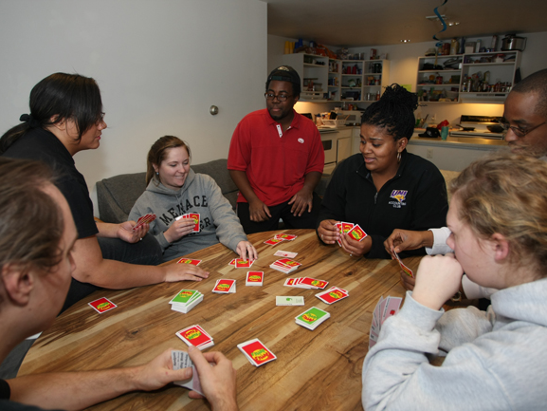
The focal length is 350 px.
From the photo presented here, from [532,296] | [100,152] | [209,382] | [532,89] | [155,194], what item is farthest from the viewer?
[100,152]

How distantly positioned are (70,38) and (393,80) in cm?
796

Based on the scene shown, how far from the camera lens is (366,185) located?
212cm

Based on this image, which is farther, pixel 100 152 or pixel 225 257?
pixel 100 152

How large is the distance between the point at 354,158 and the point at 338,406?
158 centimetres

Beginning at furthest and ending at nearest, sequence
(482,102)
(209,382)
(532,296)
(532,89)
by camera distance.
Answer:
1. (482,102)
2. (532,89)
3. (209,382)
4. (532,296)

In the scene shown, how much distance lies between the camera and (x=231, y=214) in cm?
230

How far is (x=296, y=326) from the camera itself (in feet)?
4.13

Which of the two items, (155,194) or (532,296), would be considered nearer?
(532,296)

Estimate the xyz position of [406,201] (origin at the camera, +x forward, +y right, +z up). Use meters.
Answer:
(2.00, 0.74, 0.02)

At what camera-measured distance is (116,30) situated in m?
3.24

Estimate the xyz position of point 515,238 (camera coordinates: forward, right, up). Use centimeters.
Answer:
(80, 54, -7)

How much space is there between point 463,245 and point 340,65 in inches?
339

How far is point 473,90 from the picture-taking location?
7.76m

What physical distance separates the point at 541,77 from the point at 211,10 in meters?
3.40

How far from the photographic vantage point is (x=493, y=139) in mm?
6684

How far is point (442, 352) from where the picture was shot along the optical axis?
1103 mm

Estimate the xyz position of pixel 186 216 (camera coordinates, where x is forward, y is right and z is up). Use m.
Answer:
(2.25, -0.56, -0.07)

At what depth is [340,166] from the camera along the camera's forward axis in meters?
2.26

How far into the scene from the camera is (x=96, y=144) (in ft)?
5.89

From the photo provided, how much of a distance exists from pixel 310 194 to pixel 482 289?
7.06ft

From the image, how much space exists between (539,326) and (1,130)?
134 inches

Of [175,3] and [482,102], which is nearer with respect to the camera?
[175,3]
